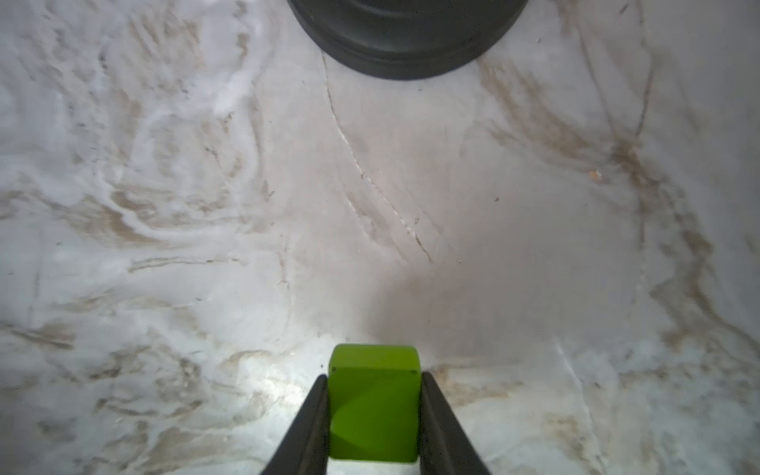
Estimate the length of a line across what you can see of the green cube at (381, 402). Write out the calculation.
Real size: about 2.8 cm
Edges: (329, 401), (418, 404)
Apparent size = sqrt((418 - 329)^2 + (404 - 401)^2) = 89 px
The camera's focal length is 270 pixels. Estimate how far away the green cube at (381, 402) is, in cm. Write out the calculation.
Depth = focal length * real size / apparent size = 270 * 2.8 / 89 = 8.5 cm
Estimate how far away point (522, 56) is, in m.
0.11
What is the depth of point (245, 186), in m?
0.12
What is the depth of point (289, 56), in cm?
11.9
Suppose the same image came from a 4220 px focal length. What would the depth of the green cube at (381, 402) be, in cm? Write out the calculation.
Depth = focal length * real size / apparent size = 4220 * 2.8 / 89 = 132.8 cm
